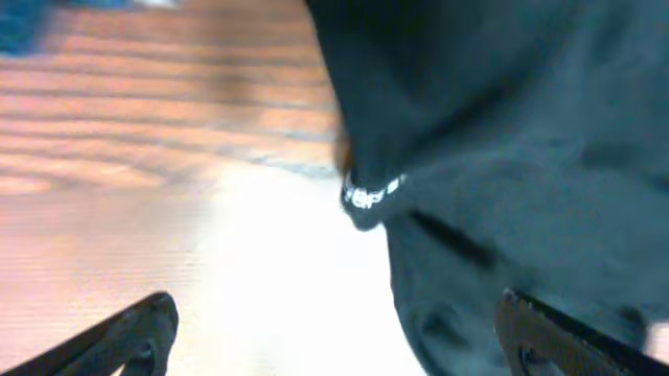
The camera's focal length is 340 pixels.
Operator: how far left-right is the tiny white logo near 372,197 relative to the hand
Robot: 2.1 cm to the right
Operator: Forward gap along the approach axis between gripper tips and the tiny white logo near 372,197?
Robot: 10.0 cm
